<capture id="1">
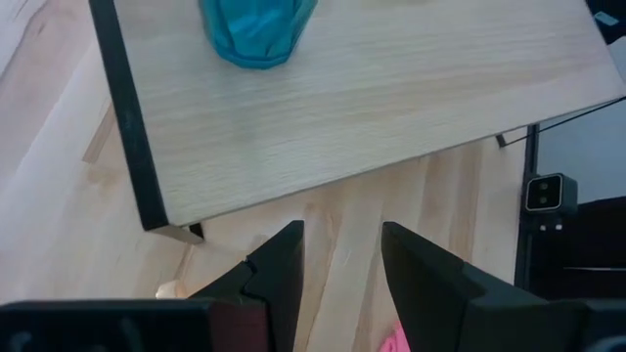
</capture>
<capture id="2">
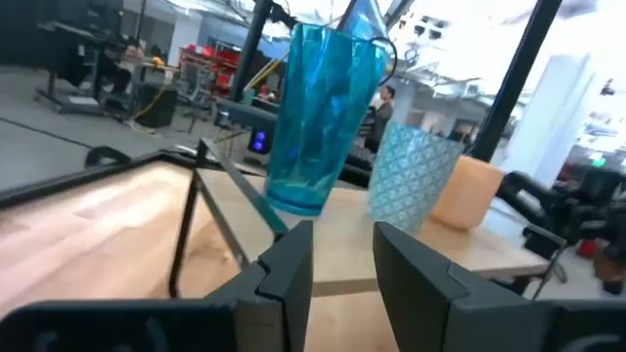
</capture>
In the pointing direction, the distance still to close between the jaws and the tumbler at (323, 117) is 7.0 in.
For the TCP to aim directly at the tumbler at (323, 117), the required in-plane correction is 0.2 in to the left and 0.5 in up.
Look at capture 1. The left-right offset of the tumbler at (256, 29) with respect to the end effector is 1.8 in to the left.
